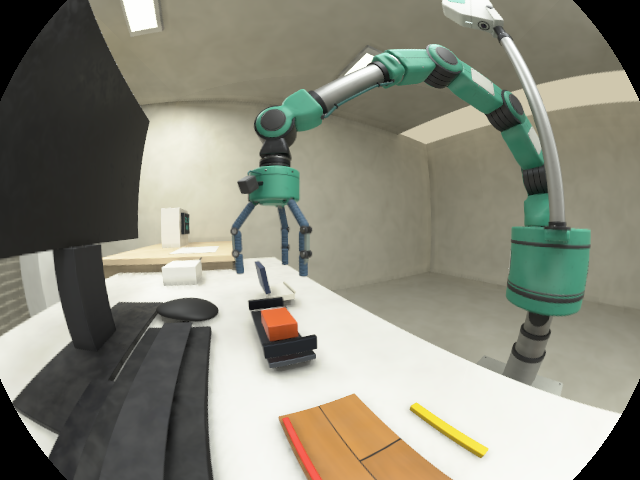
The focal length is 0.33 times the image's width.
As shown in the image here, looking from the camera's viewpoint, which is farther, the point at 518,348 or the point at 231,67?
the point at 231,67

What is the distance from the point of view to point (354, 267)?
3.470 metres

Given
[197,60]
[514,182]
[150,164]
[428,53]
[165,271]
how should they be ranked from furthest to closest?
[514,182]
[150,164]
[197,60]
[165,271]
[428,53]

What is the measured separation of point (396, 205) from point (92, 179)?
13.453 feet

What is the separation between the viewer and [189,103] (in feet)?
7.212

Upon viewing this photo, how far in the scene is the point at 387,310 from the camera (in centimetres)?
239.7

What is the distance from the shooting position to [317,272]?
125.66 inches

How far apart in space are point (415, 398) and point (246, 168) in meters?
2.958

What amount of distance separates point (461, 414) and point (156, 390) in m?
0.442

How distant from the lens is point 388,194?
3713mm

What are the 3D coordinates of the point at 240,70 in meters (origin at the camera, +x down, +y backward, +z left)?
(-2.034, -1.817, 0.954)

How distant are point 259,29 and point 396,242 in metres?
3.912

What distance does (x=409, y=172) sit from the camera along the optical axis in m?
3.947

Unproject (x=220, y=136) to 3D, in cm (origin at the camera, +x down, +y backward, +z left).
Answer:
(-144.6, -246.5, 139.0)

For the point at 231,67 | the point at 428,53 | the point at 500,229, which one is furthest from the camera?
the point at 500,229

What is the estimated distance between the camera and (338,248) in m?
3.322

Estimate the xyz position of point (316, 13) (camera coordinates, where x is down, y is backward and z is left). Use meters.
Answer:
(-1.997, -1.074, 0.031)

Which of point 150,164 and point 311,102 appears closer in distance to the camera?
point 311,102

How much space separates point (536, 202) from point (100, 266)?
4.207ft

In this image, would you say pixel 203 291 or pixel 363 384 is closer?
pixel 363 384

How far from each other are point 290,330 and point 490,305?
295.0 centimetres

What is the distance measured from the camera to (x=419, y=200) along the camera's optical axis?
4.101 meters

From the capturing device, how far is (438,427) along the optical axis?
16.3cm
